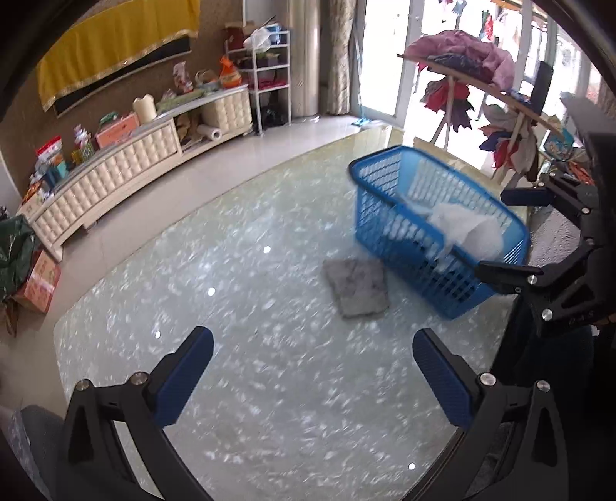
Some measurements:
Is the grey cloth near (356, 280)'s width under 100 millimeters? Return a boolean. True
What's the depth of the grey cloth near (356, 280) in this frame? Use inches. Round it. The grey cloth near (356, 280) sits about 13 inches away.
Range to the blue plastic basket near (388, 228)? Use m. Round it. I'd estimate 0.30 meters.
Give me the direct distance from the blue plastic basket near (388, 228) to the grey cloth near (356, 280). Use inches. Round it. They're about 3 inches apart.
